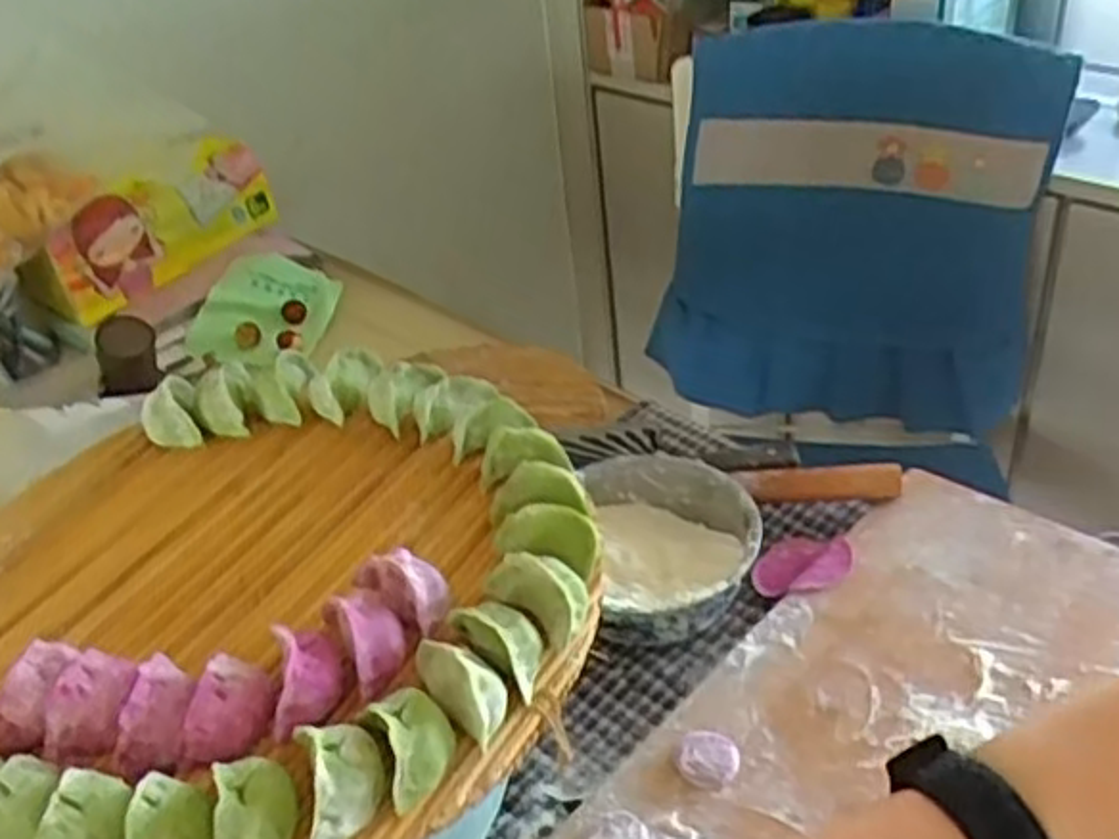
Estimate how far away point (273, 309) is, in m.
1.21
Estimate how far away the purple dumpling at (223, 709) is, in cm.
55.1
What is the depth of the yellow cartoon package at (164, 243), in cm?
124.3
